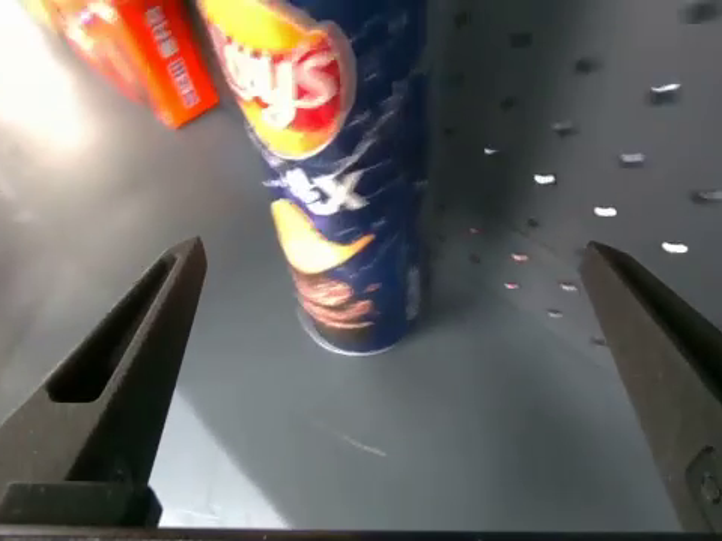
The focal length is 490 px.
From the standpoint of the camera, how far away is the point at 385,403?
247mm

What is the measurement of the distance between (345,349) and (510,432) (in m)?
0.09

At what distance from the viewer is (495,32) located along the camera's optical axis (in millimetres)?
175

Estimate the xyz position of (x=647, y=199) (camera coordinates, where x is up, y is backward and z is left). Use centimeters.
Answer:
(2.5, -16.9, -10.1)

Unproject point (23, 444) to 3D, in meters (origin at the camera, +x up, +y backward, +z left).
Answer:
(-0.024, -0.068, 0.047)

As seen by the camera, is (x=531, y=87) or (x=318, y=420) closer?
(x=531, y=87)

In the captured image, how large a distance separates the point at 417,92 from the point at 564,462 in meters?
0.18

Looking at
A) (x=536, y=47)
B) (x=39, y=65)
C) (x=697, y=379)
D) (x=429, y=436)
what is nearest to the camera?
(x=697, y=379)

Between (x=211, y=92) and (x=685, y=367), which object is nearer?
(x=685, y=367)

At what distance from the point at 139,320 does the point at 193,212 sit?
0.27 meters

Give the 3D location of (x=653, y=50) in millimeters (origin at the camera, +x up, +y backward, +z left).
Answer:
(66, -144, -88)

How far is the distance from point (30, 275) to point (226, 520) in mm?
221

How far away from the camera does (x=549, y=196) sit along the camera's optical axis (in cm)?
20.1

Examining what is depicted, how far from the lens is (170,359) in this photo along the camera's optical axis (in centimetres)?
9.8

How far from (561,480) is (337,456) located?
10.3cm

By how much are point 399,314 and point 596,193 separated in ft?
0.33

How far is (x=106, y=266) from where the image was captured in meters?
0.33

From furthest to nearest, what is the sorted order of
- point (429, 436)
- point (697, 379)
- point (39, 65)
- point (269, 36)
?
point (39, 65)
point (429, 436)
point (269, 36)
point (697, 379)

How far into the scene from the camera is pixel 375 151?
151 millimetres

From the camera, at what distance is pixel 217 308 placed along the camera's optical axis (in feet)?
0.97

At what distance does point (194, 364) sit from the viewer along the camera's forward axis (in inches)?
10.74

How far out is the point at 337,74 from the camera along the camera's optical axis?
12.8cm

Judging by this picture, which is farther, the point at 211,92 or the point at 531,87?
the point at 211,92
